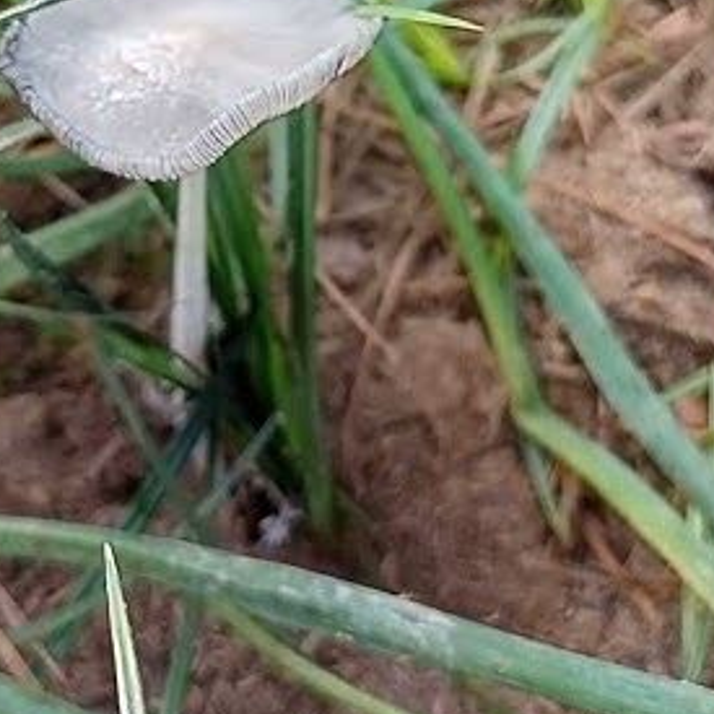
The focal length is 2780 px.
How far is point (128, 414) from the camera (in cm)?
30.6
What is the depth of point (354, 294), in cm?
32.0
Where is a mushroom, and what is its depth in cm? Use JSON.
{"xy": [175, 63], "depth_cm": 27.9}
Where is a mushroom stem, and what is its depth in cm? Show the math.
Pixel: (190, 271)
Endpoints: (188, 362), (196, 170)
Size in pixels = √((196 - 188)² + (362 - 170)²) = 192 px
True size ≈ 2.0 cm
Depth = focal length · true size / size in pixels = 2780 · 2.0 / 192 = 29.0 cm
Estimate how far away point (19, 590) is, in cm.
29.5
